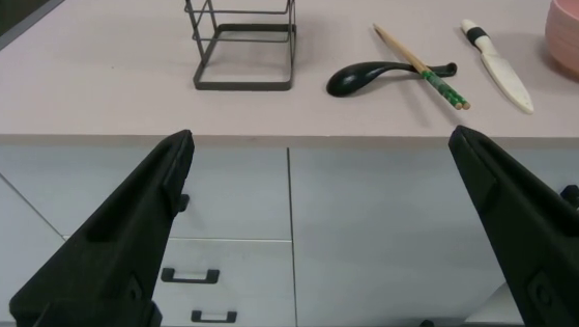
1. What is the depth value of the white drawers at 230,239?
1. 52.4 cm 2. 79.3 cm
1.
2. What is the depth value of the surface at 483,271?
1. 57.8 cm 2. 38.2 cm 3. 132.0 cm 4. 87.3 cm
1.
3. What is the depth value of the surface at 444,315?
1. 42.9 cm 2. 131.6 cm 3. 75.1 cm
3.
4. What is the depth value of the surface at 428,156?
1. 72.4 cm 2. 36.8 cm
2.
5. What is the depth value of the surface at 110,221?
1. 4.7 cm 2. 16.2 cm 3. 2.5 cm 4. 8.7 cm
4.
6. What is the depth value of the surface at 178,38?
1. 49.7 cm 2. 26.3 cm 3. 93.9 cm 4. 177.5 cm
1.
